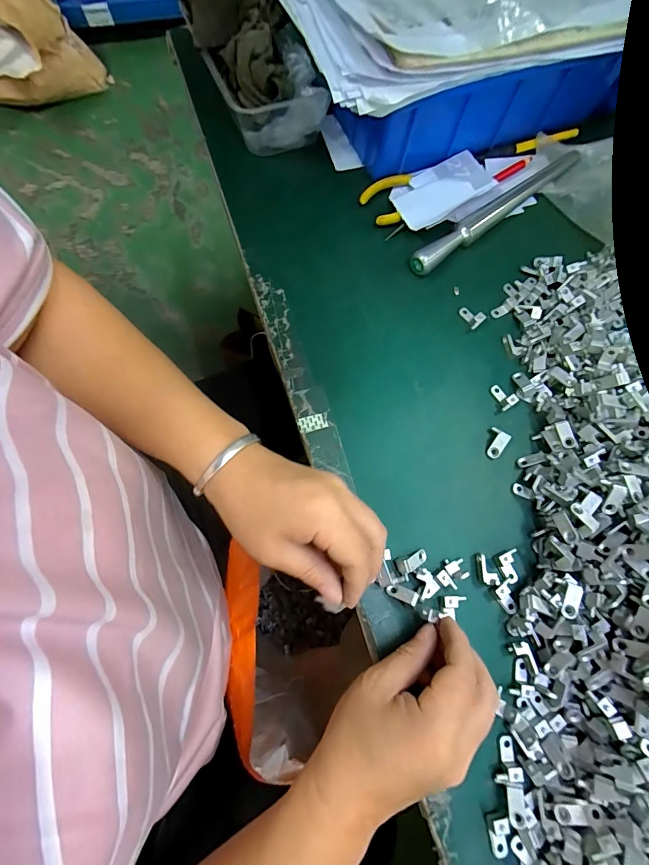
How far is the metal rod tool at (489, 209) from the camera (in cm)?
38.8
